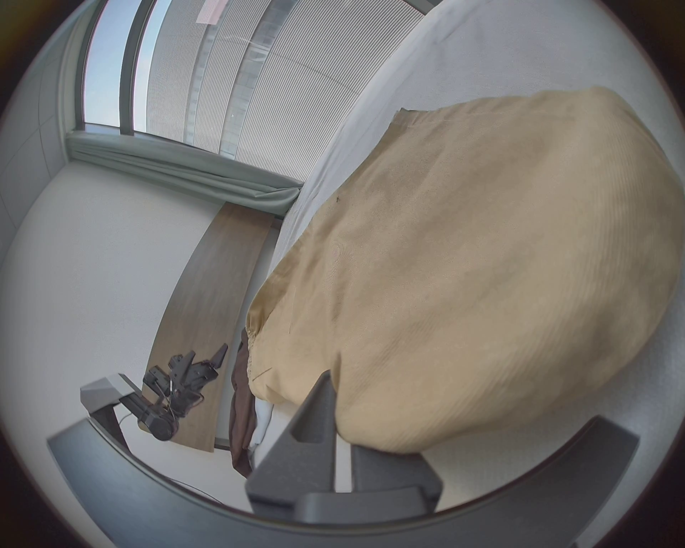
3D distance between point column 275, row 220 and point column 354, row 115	975 mm
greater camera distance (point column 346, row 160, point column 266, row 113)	Point column 266, row 113
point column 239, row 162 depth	946 mm
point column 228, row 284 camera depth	937 mm
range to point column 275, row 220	1313 mm
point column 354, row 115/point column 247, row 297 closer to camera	Point column 354, row 115
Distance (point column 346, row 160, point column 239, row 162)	1001 mm
